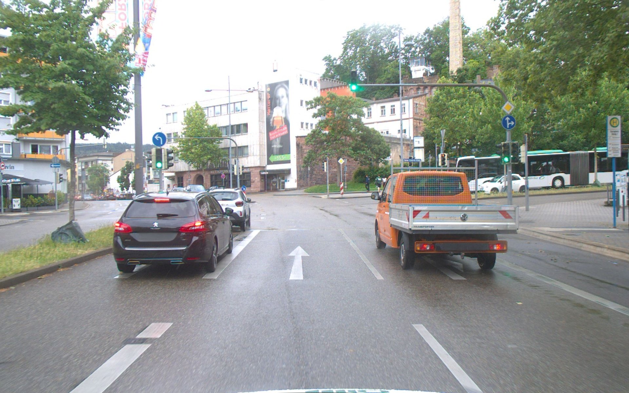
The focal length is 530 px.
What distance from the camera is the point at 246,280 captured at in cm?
912

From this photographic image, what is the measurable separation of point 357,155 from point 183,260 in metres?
52.7

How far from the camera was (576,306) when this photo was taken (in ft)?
23.9

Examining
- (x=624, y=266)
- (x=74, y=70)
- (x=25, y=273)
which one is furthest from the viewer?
(x=74, y=70)

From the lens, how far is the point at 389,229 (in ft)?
40.3

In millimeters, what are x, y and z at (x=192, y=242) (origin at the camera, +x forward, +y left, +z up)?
(8990, 2169, -794)

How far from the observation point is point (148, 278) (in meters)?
9.12

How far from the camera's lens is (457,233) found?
9.15 m

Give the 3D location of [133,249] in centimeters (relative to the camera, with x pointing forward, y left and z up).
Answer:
(877, 309, -88)

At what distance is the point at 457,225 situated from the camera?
9096 millimetres

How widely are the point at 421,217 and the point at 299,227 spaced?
11619mm

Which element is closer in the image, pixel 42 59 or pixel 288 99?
pixel 42 59

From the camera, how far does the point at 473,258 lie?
9180 mm

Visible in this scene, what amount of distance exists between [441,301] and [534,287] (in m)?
2.07

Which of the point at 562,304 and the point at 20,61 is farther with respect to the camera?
the point at 20,61

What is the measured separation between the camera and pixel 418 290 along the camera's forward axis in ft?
28.4

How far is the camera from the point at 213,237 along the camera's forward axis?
391 inches

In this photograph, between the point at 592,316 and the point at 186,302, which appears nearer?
the point at 592,316

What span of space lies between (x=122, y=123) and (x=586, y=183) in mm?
35889

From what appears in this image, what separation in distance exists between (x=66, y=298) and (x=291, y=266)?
437cm

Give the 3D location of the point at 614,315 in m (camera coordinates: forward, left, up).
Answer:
(6.75, -3.76, -1.49)

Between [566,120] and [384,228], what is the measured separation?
3126cm

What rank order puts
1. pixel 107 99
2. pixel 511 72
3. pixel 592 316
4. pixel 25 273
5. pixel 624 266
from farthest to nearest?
1. pixel 511 72
2. pixel 107 99
3. pixel 624 266
4. pixel 25 273
5. pixel 592 316
